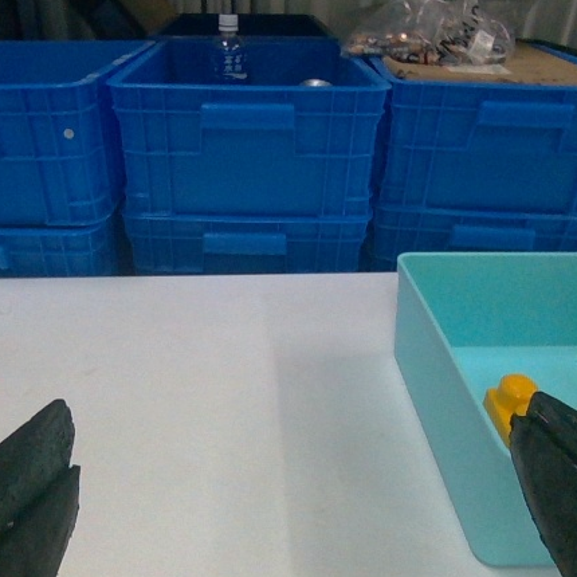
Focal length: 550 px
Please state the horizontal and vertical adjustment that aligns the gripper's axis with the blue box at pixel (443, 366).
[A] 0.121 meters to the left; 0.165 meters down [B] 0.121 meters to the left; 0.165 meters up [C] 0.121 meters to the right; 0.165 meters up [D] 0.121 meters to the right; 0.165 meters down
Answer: [D]
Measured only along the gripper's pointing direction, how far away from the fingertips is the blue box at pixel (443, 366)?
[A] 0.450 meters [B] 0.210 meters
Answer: [B]
